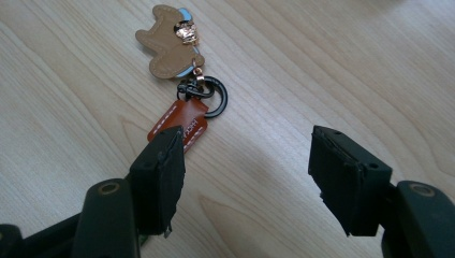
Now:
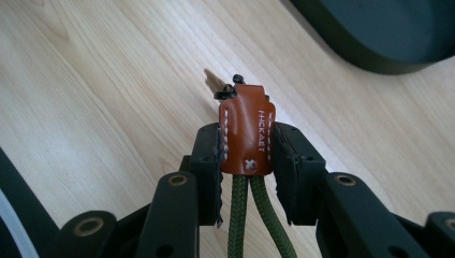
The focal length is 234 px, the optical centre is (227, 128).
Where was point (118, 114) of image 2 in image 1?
[61, 68]
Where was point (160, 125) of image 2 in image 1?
[116, 75]
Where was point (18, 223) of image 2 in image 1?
out of view
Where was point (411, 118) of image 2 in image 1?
[429, 34]
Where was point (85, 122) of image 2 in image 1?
[17, 82]
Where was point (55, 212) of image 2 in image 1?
out of view
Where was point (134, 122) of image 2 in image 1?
[82, 75]
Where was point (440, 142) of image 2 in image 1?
out of view
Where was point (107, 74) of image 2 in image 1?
[44, 22]
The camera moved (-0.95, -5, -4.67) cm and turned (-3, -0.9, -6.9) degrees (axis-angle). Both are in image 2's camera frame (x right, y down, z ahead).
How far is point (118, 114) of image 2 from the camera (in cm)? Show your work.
In image 1: (61, 68)
Lens distortion: small
With the camera's turn undone = (61, 68) rotated by (3, 0.9, 6.9) degrees = (73, 36)
Shift in y = 36 − 114 = -78 px
Pixels from centre = 36 − 128 = -92 px
Depth = (focal length × move down − pixels from centre × move ahead) / shift = (234 × (-5) − (-92) × (-4.67)) / (-78) = (-1170 − 429.64) / (-78) = -1599.64 / (-78) = 20.5 cm
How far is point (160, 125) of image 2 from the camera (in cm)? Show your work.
In image 1: (116, 75)
Lens distortion: small
With the camera's turn undone = (116, 75) rotated by (3, 0.9, 6.9) degrees = (127, 49)
Shift in y = 49 − 125 = -76 px
Pixels from centre = 49 − 128 = -79 px
Depth = (focal length × move down − pixels from centre × move ahead) / shift = (234 × (-5) − (-79) × (-4.67)) / (-76) = (-1170 − 368.93) / (-76) = -1538.93 / (-76) = 20.2 cm
